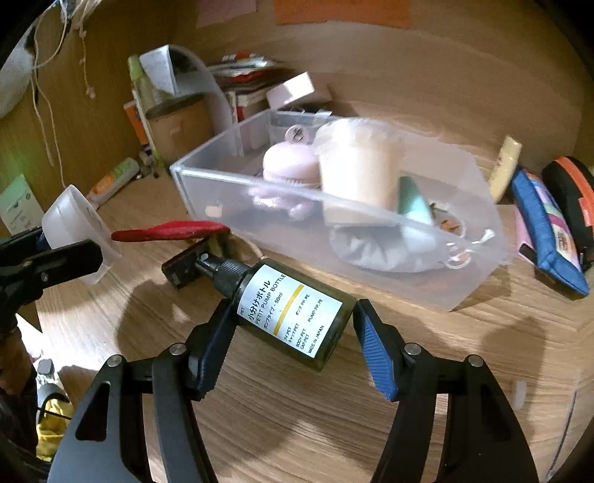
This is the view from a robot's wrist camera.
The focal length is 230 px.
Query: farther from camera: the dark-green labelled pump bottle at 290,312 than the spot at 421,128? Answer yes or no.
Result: No
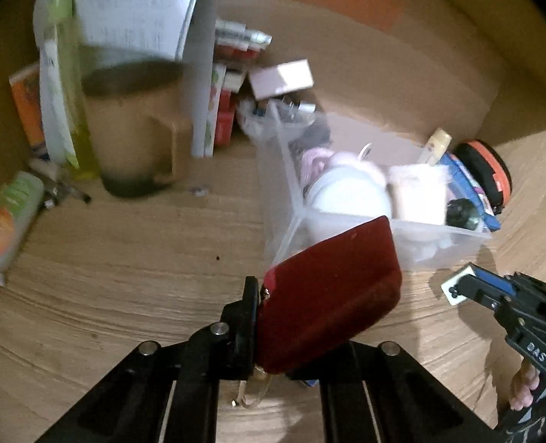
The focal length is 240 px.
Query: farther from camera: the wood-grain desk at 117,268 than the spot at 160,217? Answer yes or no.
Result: No
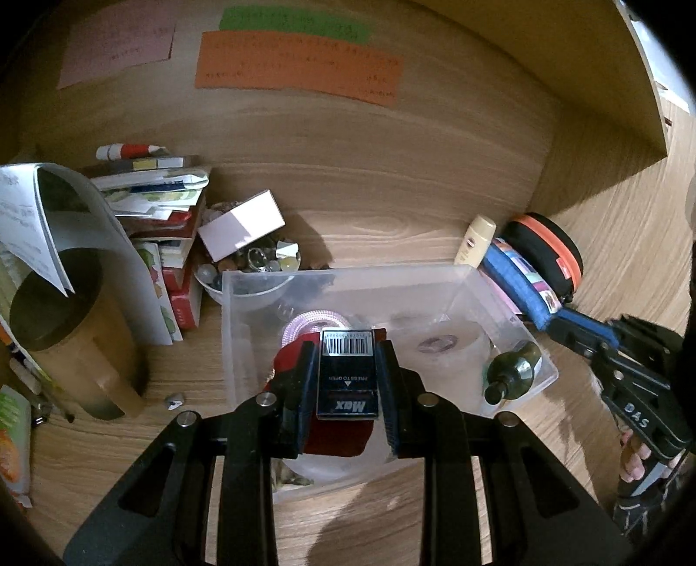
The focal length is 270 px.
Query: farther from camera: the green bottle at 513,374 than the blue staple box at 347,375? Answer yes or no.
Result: Yes
